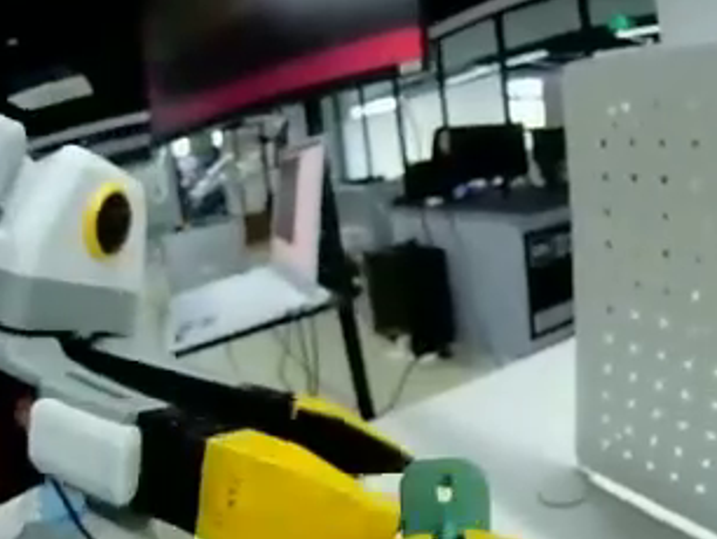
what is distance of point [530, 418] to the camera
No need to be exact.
21 in.
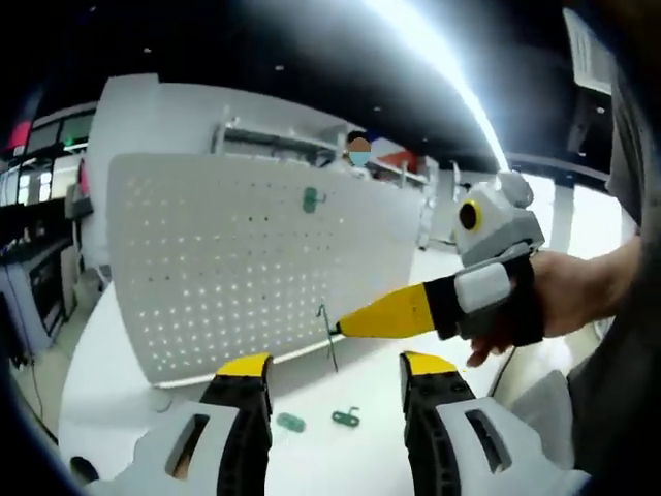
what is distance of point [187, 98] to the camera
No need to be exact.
69 in.
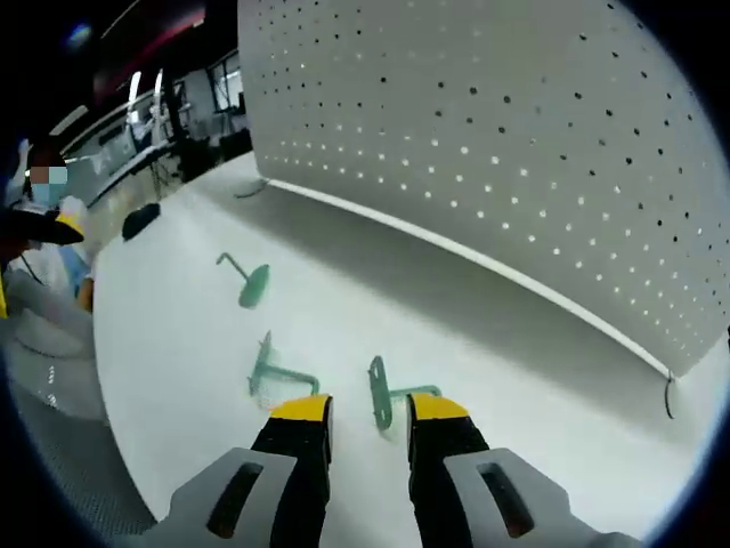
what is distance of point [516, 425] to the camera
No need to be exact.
5 in.
